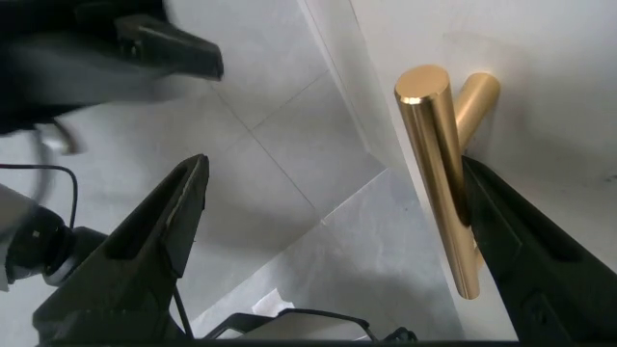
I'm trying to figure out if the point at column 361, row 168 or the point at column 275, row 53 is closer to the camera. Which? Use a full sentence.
When the point at column 361, row 168 and the point at column 275, row 53 are compared by distance to the camera, the closer is the point at column 275, row 53.
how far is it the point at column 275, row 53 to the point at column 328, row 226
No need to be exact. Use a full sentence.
The real-world distance between the point at column 275, row 53 and the point at column 328, row 226 is approximately 59 cm.
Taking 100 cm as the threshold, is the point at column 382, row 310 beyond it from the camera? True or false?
False
